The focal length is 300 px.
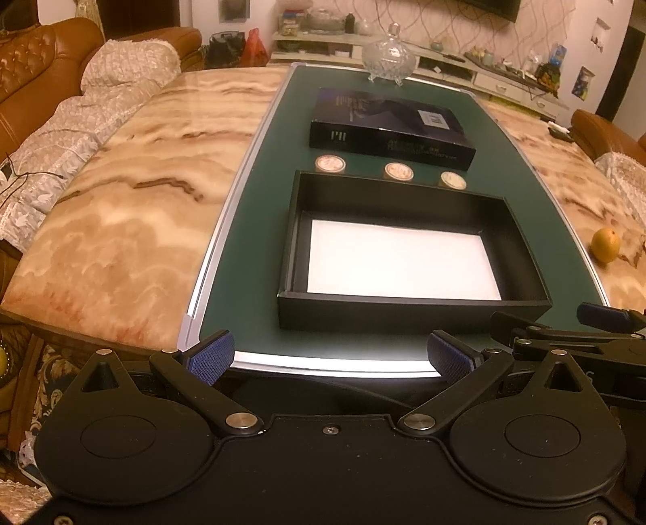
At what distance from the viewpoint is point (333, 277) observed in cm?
31.3

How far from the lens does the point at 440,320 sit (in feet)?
0.857

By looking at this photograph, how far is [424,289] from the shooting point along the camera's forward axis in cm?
31.6

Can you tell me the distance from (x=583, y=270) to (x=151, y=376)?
1.810 ft

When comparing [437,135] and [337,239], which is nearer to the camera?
[337,239]

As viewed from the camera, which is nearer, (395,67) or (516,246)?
(516,246)

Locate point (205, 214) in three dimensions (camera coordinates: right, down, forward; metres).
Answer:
(-0.163, -0.059, 0.369)

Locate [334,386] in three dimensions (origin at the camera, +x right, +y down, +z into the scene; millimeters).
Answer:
(4, 108, 244)

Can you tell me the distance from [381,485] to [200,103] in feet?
2.477

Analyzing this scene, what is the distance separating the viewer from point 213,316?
0.273 m

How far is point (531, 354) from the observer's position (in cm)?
10.8

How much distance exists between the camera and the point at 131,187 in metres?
0.395

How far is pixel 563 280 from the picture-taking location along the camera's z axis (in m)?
0.349

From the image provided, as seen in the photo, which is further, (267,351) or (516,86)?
(516,86)

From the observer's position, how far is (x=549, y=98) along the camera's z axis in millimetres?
1763

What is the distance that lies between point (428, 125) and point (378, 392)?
43.3 centimetres

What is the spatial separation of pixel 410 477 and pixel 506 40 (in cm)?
290.1

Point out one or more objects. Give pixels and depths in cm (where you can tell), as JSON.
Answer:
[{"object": "green mat", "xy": [250, 226], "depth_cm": 34.9}, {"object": "open black box", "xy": [520, 242], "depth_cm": 30.6}, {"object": "orange", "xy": [605, 244]}, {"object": "marble table", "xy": [121, 210], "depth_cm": 36.3}, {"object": "lidded crystal bowl", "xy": [389, 56], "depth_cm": 65.0}]
